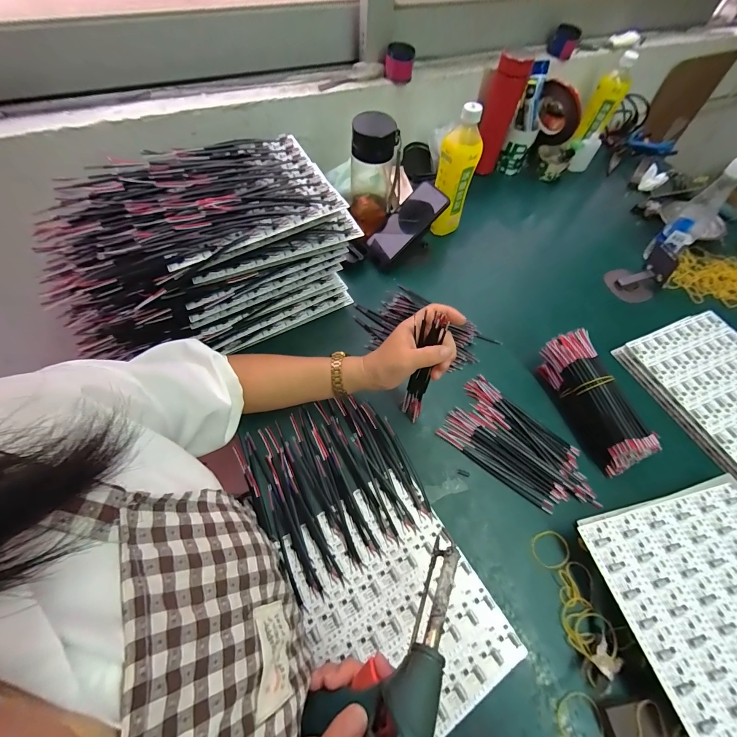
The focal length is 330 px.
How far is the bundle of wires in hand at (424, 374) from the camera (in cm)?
43.6
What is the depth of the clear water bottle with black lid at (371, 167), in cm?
60.4
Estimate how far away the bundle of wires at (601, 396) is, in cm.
47.3
